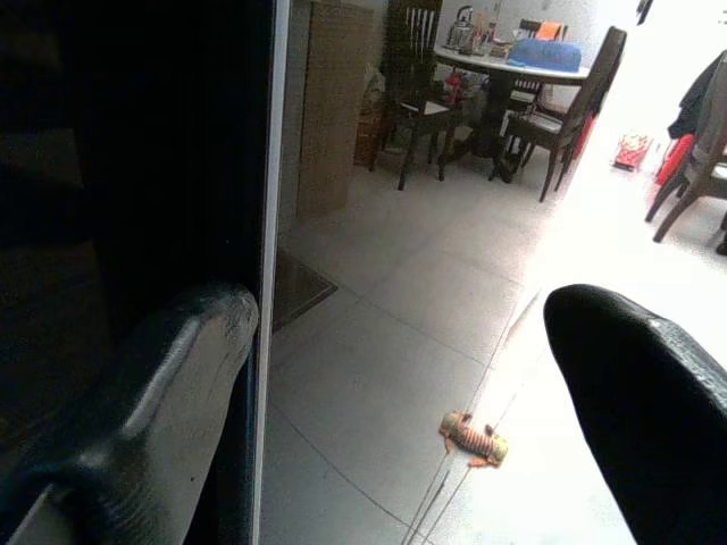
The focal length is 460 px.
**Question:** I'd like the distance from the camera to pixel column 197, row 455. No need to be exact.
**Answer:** Approximately 3 inches.

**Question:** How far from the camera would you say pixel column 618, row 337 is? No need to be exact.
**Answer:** Maybe 3 inches.

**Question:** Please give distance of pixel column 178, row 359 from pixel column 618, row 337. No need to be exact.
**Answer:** My estimate is 3 inches.

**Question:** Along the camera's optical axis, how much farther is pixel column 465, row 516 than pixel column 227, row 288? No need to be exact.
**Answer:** 33 inches, approximately.

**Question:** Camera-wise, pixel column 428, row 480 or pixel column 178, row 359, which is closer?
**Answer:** Pixel column 178, row 359, it seems.

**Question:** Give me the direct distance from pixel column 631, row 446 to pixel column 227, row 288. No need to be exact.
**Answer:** I get 3 inches.

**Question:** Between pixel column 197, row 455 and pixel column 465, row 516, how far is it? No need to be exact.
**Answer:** Approximately 40 inches.

